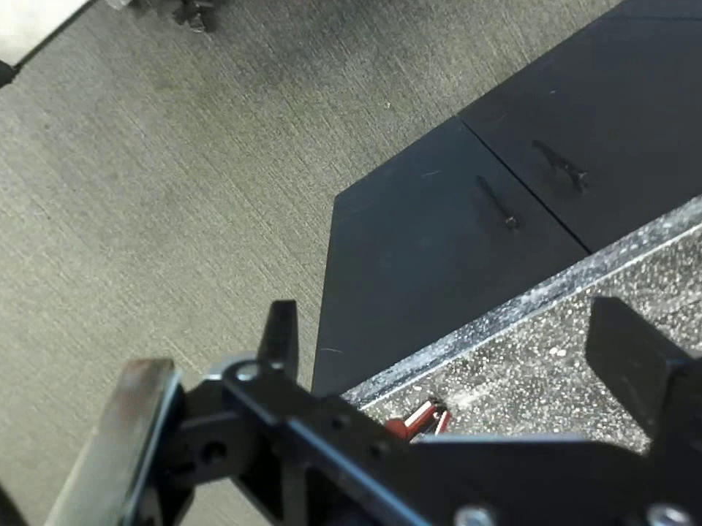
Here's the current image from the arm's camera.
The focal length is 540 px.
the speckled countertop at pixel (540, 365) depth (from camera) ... 45.2 centimeters.
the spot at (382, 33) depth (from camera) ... 115.3 centimeters.
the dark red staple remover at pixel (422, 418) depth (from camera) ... 46.6 centimeters.
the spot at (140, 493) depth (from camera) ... 8.2 centimeters.
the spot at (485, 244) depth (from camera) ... 57.2 centimeters.
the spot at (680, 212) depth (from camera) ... 41.7 centimeters.
